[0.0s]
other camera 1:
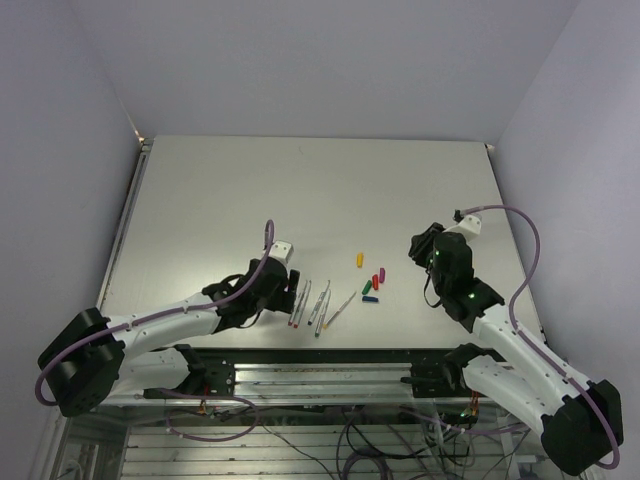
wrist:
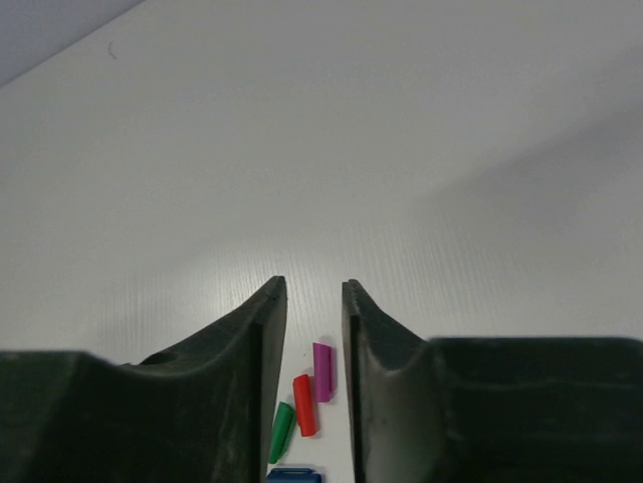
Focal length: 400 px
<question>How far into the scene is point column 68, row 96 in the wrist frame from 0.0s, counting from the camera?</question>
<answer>524 mm</answer>
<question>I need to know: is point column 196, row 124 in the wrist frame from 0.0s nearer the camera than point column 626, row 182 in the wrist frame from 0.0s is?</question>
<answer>no</answer>
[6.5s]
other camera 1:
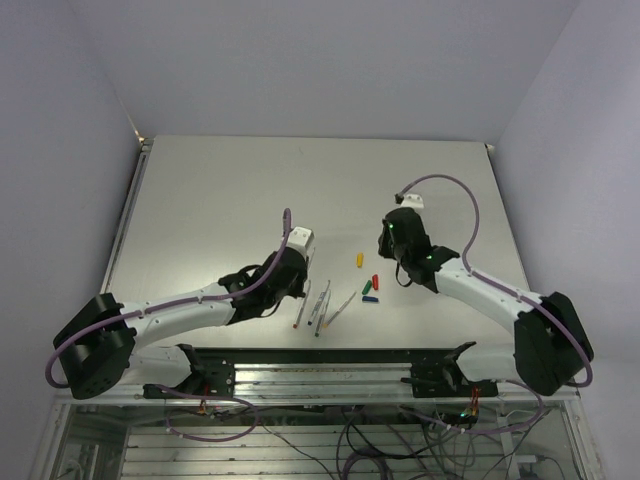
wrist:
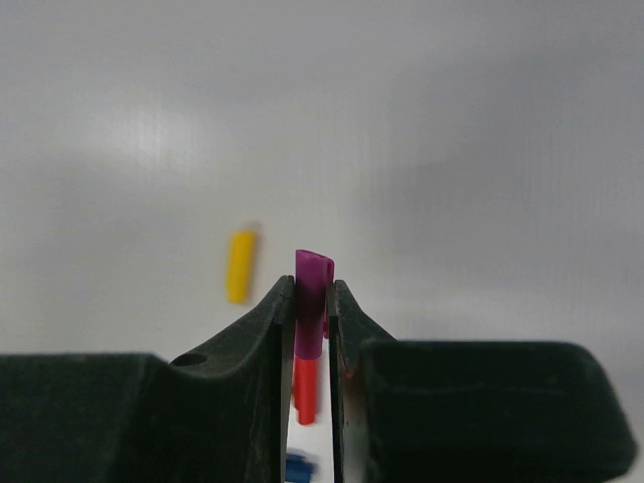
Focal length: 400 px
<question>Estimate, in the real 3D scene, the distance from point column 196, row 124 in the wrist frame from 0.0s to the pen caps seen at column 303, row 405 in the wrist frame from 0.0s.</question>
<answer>301 mm</answer>
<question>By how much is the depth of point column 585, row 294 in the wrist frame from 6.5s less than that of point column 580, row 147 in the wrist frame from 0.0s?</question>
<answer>63 mm</answer>
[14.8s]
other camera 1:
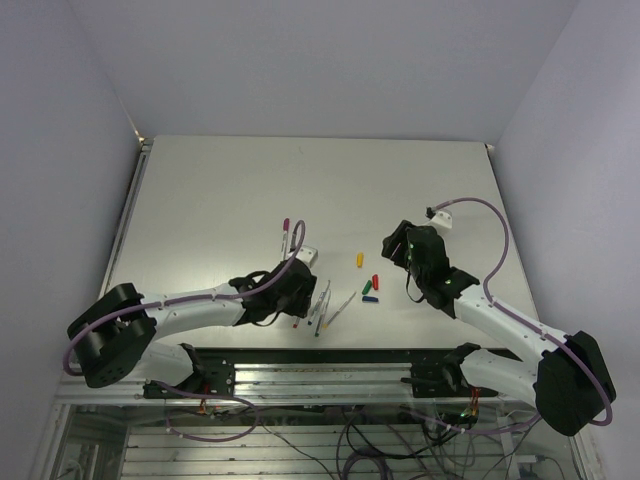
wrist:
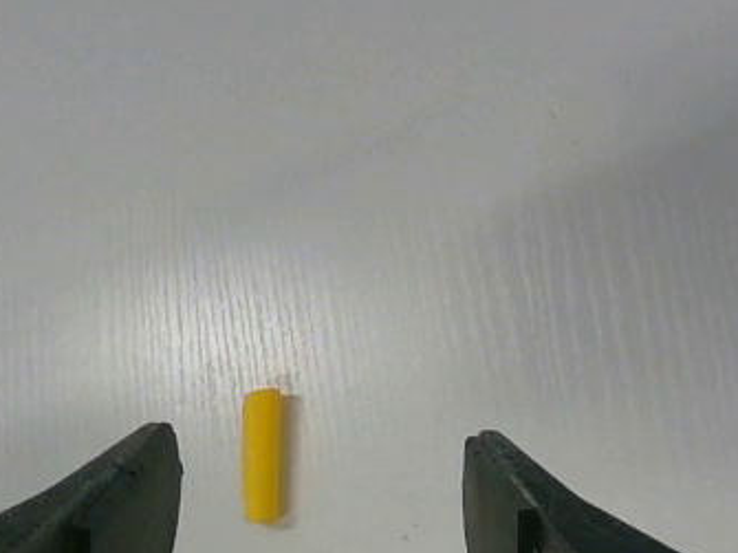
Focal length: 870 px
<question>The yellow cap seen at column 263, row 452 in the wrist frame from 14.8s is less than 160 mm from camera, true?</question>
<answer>no</answer>
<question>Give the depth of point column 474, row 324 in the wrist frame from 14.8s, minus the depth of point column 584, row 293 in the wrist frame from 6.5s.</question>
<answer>52 mm</answer>
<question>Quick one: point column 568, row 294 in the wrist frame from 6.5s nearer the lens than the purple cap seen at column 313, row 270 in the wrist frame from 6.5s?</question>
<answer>no</answer>
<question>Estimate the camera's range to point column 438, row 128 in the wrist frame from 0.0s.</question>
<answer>313 mm</answer>
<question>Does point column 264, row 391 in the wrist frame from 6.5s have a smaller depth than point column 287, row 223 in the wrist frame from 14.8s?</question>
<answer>yes</answer>
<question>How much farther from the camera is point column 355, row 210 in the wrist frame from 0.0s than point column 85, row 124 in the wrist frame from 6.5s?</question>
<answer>84 mm</answer>
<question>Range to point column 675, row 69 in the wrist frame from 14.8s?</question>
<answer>253 mm</answer>
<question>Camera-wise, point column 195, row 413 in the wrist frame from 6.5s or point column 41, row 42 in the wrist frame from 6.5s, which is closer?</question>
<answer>point column 195, row 413 in the wrist frame from 6.5s</answer>
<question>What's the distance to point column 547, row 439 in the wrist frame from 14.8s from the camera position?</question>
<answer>243 mm</answer>
